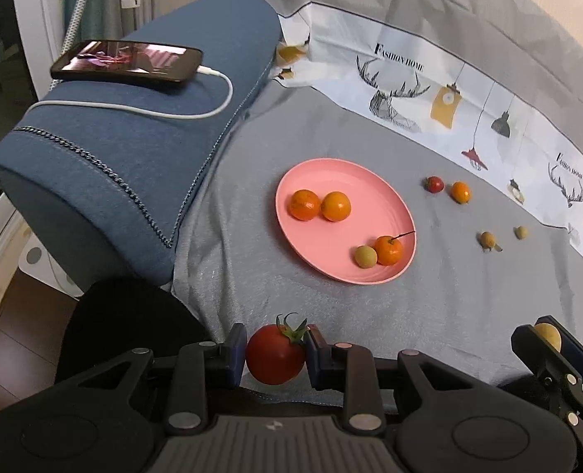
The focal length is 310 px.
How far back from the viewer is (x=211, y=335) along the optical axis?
0.29m

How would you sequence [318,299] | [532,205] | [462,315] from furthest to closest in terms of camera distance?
1. [532,205]
2. [462,315]
3. [318,299]

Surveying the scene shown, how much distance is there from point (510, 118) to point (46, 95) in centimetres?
91.8

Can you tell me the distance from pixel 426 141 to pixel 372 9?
0.33 m

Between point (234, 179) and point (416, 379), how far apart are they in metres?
0.35

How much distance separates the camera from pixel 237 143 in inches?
16.32

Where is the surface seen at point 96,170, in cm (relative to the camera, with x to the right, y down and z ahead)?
(-14.7, -5.3, 19.7)

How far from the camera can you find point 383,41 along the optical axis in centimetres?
58.9

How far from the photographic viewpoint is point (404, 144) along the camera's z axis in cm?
56.7

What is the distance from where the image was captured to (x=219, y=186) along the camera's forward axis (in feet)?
1.19

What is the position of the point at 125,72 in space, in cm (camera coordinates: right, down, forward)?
(-15.6, -16.2, 23.4)

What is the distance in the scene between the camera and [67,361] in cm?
18.9

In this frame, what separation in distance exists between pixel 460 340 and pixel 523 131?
62.2 centimetres

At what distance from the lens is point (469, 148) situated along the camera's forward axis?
627 mm

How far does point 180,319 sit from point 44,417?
23.2cm

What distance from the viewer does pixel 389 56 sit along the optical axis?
0.61m

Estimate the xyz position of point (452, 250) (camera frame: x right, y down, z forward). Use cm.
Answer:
(25.8, 1.9, 44.5)

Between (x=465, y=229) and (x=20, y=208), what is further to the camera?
(x=465, y=229)

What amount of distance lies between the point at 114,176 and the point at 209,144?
0.17 m

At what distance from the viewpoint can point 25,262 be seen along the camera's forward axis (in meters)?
0.66

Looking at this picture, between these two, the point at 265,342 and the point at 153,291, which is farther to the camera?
the point at 153,291

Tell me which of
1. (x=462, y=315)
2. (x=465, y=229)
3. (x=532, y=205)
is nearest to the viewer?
(x=462, y=315)

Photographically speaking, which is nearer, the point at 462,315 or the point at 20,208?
the point at 20,208
